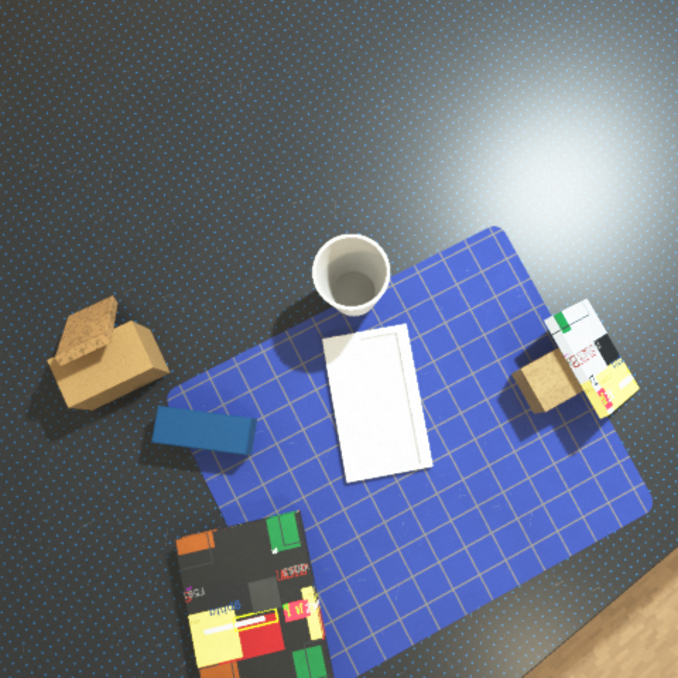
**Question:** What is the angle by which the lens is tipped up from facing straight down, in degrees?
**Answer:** 8 degrees.

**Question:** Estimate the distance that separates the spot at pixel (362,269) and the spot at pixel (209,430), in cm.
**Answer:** 24.0 cm.

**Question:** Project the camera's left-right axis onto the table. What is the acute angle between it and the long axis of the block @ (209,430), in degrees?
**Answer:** 8 degrees.

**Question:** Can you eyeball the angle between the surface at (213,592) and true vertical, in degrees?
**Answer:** 90 degrees.

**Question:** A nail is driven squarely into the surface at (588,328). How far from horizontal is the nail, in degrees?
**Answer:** 43 degrees.

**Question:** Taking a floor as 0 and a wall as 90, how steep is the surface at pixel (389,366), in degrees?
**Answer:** 0 degrees.

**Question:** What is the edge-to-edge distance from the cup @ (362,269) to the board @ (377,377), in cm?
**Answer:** 1.9 cm.

